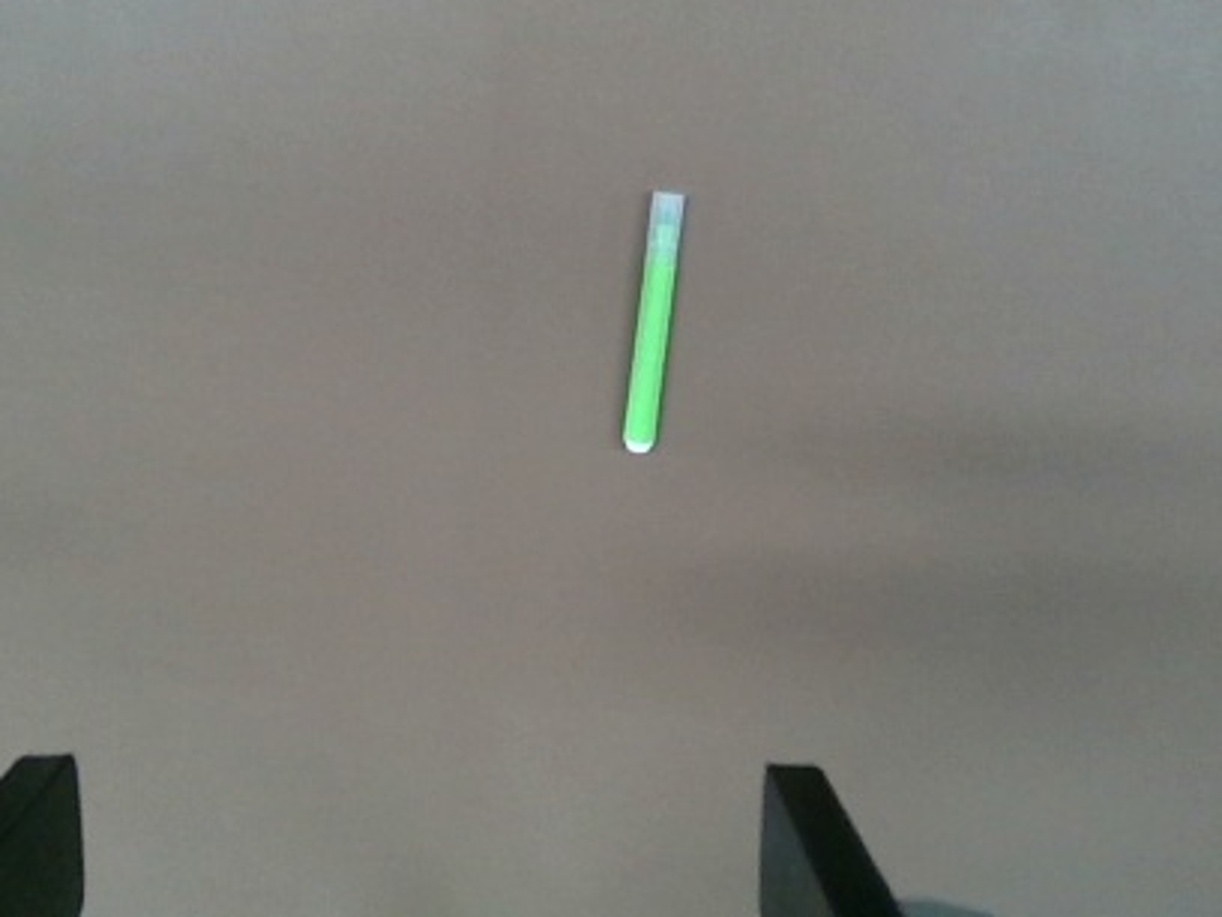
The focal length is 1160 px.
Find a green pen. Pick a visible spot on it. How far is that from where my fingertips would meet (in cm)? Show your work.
Where the fingertips would meet: pixel (434, 789), depth ≈ 16.4 cm
Green pen: pixel (666, 205), depth ≈ 57.2 cm
Forward = object depth − fingertip depth = 57.2 − 16.4 = 40.8 cm
Right of the fingertips ≈ 8.7 cm
Down from the fingertips ≈ -13.9 cm
Straight-line distance = √(forward² + right² + down²) = √(40.8² + 8.7² + (-13.9)²) = 44.0 cm
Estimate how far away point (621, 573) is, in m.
0.618
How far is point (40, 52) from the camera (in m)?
0.571
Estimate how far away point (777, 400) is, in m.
0.594
